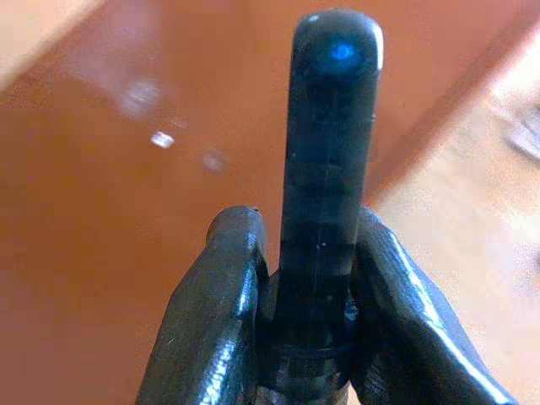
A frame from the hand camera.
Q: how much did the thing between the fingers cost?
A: Can't tell from a photo.
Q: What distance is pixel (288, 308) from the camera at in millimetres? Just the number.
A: 65
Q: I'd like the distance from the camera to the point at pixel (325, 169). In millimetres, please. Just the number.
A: 60
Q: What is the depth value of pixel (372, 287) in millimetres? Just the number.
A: 66
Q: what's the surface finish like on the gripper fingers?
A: They're dark and shiny, with bright streaks of reflected light.
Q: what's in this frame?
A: A dark, glossy upright bar with a rounded end sits between two dark gripper fingers, with a blurry orange-brown surface and a pale area behind.
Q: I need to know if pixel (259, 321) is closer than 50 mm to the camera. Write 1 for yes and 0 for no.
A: 0
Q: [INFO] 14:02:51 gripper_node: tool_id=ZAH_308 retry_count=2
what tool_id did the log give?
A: ZAH_308
